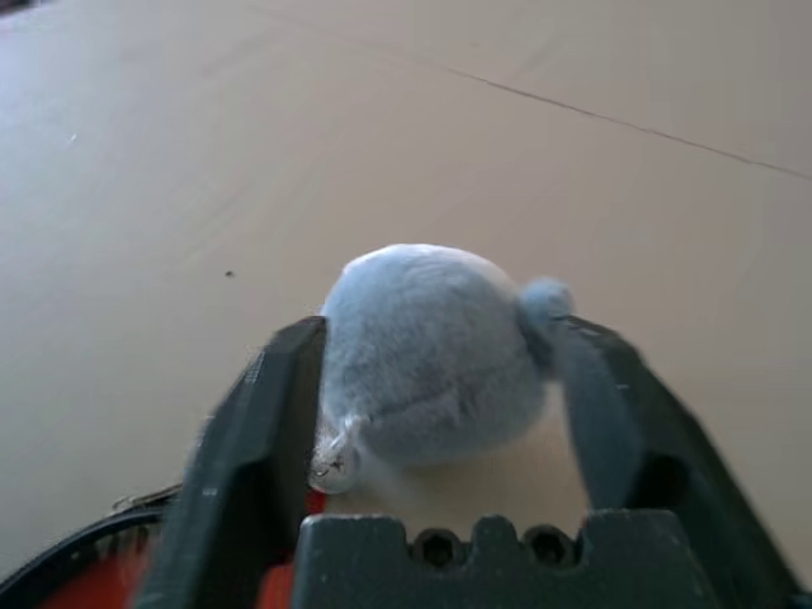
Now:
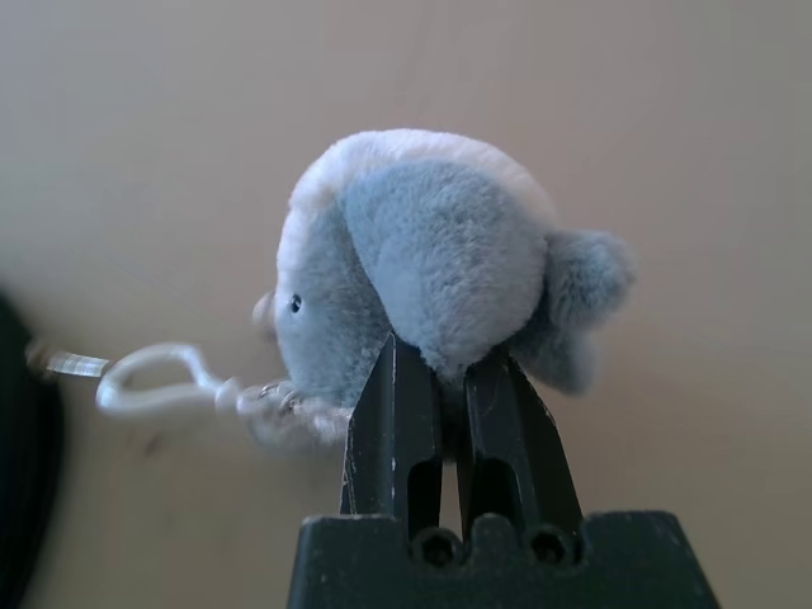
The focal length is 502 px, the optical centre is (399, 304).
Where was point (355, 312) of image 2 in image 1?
moved
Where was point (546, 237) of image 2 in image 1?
moved
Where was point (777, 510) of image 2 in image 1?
out of view
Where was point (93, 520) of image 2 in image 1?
out of view
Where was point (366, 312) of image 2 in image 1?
moved
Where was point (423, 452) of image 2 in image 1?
on the gripper
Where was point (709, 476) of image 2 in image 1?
out of view
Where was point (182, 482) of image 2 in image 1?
out of view
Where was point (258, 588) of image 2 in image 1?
out of view
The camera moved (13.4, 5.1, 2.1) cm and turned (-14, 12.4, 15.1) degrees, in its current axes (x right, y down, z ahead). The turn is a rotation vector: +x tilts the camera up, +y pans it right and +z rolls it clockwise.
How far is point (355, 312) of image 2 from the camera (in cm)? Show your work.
Same point in image 1: it moved, so can't triangulate
Estimated depth: about 10.7 cm
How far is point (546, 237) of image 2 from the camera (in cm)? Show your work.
Same point in image 1: it moved, so can't triangulate
Estimated depth: about 10.0 cm
